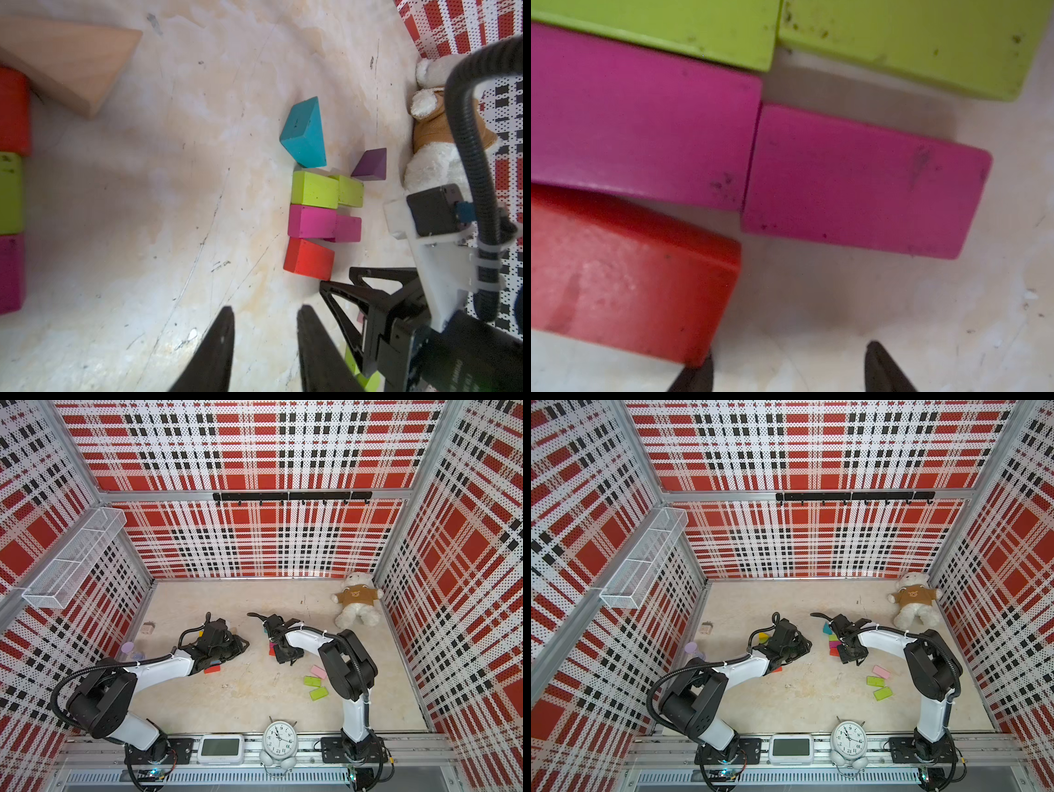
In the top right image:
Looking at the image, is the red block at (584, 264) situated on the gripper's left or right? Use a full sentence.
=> Compared with the jaws, the red block at (584, 264) is off to the left.
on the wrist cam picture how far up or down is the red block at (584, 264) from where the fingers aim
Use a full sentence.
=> According to the wrist camera, the red block at (584, 264) sits relative to the claw's center line at 1.7 inches up.
